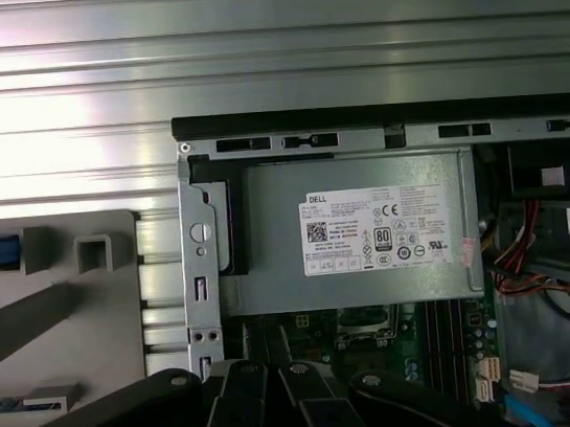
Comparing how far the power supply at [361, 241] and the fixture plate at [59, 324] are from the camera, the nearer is the power supply.
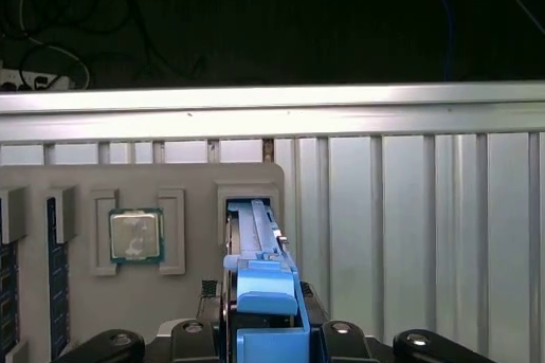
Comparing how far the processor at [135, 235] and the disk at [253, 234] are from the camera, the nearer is the disk.
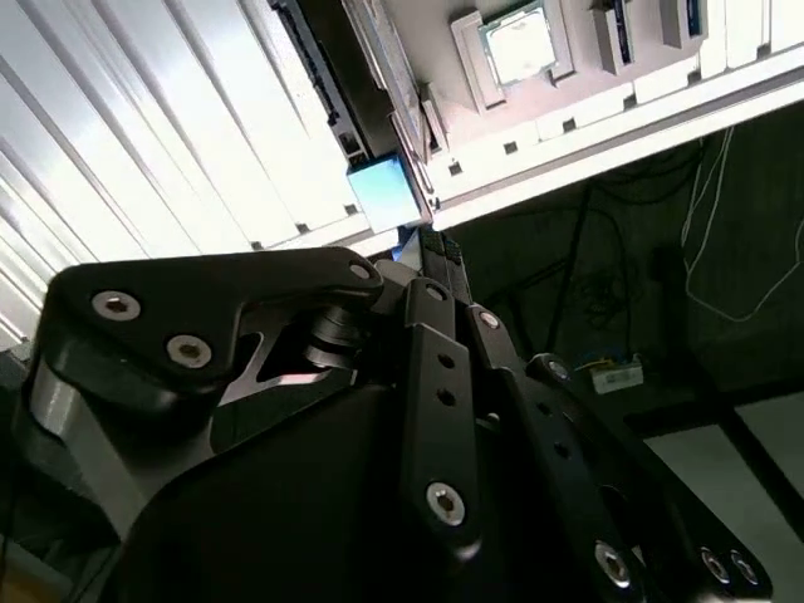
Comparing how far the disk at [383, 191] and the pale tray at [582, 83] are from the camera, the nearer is the disk.
